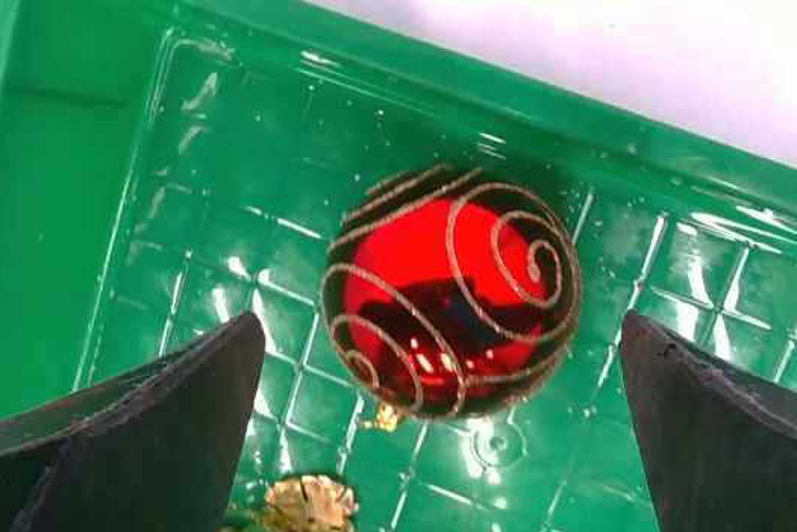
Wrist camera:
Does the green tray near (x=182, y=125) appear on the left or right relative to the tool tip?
left
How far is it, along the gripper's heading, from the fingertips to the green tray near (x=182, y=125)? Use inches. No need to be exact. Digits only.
4
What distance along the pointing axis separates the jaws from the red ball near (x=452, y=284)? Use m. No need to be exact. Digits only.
0.01
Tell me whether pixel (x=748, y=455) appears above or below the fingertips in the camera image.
below
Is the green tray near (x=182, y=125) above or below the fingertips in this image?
above
